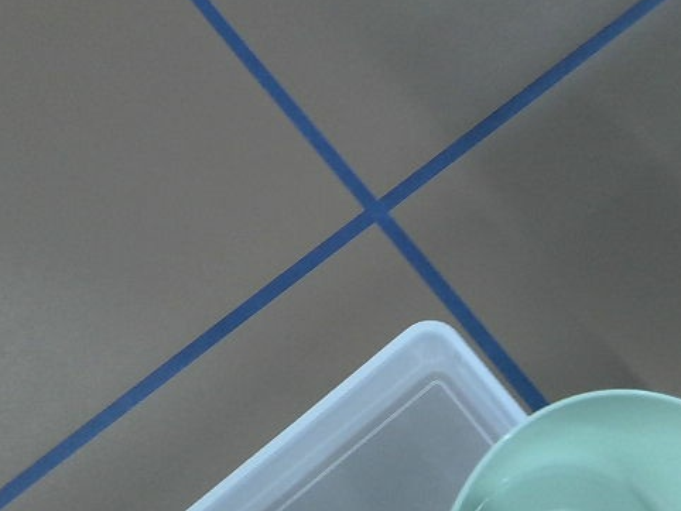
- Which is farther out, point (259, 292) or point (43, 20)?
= point (43, 20)
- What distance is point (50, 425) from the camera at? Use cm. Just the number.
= 40.1
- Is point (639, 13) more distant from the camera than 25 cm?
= Yes.
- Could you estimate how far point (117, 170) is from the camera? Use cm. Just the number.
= 43.9
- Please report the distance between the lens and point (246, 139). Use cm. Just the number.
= 43.0
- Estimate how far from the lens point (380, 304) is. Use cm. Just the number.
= 38.6
